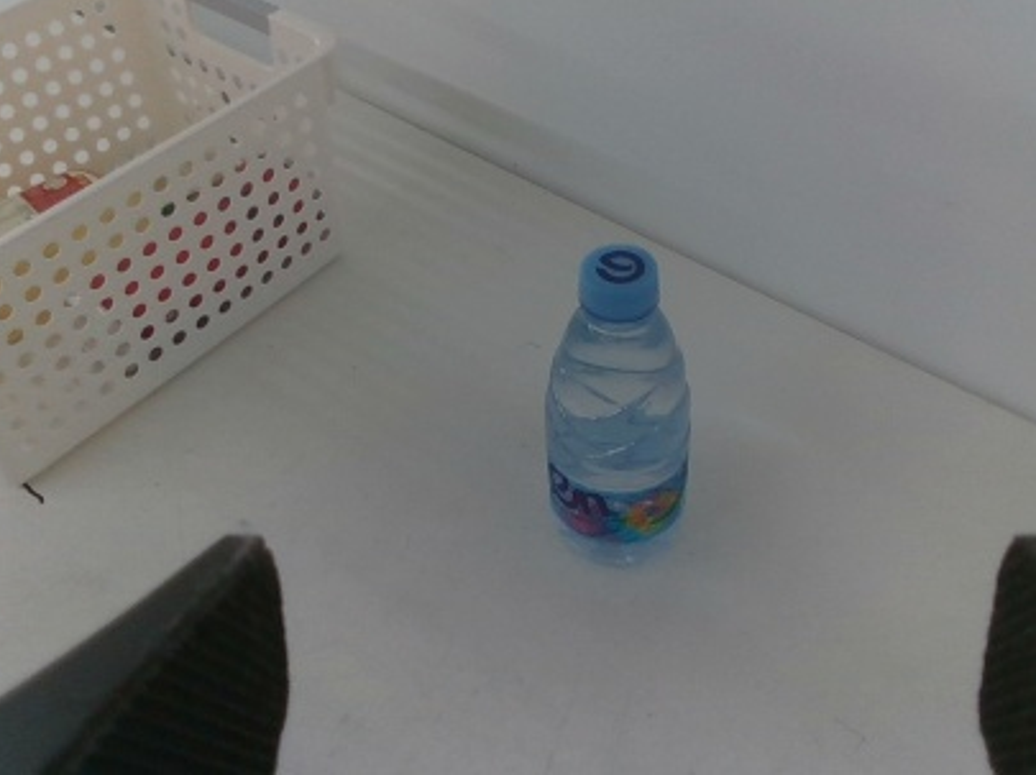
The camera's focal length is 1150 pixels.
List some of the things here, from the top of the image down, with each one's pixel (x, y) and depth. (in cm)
red packaged item: [60, 187], 71.3 cm
blue plastic water bottle: [617, 400], 47.1 cm

